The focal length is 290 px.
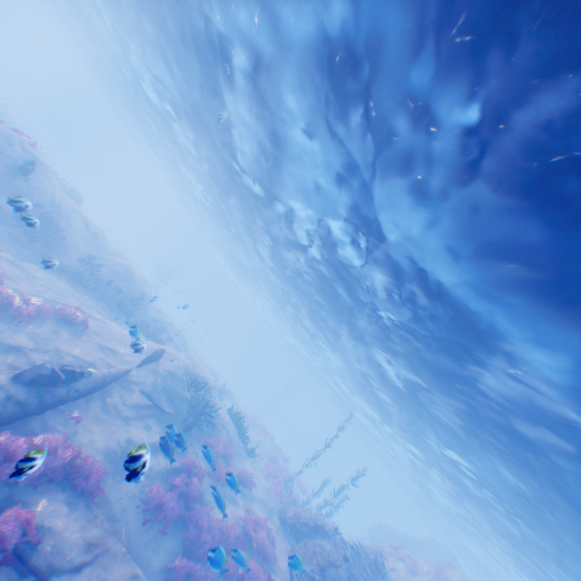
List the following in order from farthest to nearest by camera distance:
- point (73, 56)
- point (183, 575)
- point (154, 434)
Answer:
point (73, 56) → point (154, 434) → point (183, 575)

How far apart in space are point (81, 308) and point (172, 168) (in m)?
31.8

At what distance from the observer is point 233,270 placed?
53.4 meters

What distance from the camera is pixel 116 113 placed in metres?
51.1

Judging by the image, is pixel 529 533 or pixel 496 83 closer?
pixel 496 83

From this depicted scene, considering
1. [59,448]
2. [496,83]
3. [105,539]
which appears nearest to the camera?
[496,83]

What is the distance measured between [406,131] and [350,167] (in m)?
2.78

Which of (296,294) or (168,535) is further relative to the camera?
(296,294)

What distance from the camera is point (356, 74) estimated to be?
25.6 feet

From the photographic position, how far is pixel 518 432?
1189 cm

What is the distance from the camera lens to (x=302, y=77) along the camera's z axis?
9.47m

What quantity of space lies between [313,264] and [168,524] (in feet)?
47.3

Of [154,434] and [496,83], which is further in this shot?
[154,434]

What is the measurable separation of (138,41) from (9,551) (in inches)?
1053

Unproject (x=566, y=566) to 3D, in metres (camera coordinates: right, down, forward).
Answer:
(15.29, 15.34, 16.12)

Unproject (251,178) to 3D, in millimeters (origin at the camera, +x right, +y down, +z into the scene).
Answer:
(-2525, -7170, 18578)

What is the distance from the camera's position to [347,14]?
700cm

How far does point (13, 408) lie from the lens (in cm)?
766

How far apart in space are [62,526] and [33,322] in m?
7.45

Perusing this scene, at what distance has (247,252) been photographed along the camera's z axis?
111ft

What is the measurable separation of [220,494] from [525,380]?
1034 centimetres

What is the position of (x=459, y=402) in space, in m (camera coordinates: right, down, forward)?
(8.39, 5.56, 14.40)

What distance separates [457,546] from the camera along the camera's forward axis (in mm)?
41531
